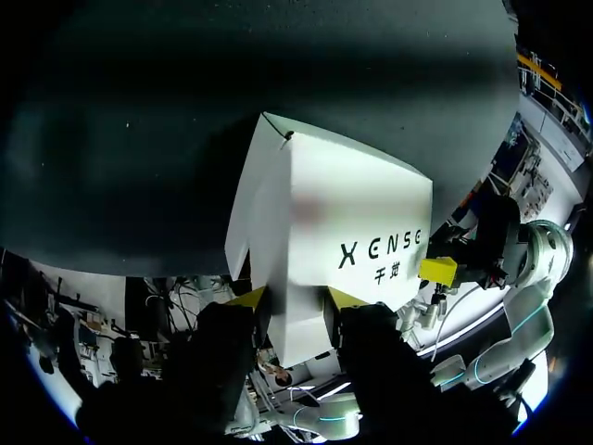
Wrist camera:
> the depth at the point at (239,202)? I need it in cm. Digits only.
14.5
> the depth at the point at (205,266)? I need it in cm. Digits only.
20.6
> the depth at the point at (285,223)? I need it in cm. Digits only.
8.9
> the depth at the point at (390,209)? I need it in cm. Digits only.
12.7
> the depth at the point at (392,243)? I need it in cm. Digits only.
13.7
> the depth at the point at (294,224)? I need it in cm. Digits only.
8.8
